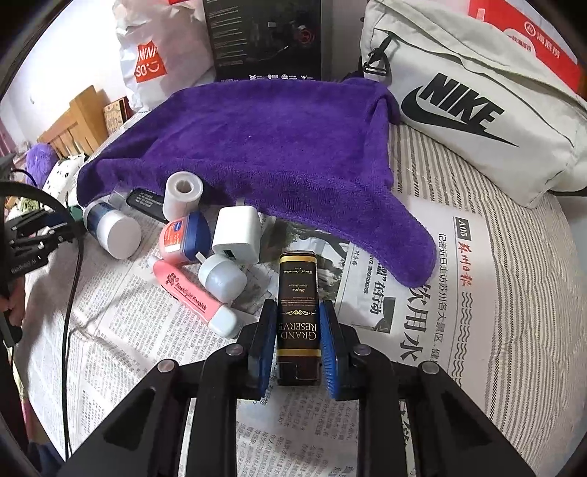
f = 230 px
The depth of the surface at <278, 189> is 14.0 centimetres.
The z-distance from the camera to the surface at <183, 82> is 30.4 centimetres.
The distance from the surface at <176, 339> to the surface at <329, 84> is 31.7 centimetres.
The nearer to the camera, of the surface at <326, 124> and the surface at <210, 303>, is the surface at <210, 303>.
From the viewpoint of this photo, the surface at <329, 84> is 23.5 centimetres away.
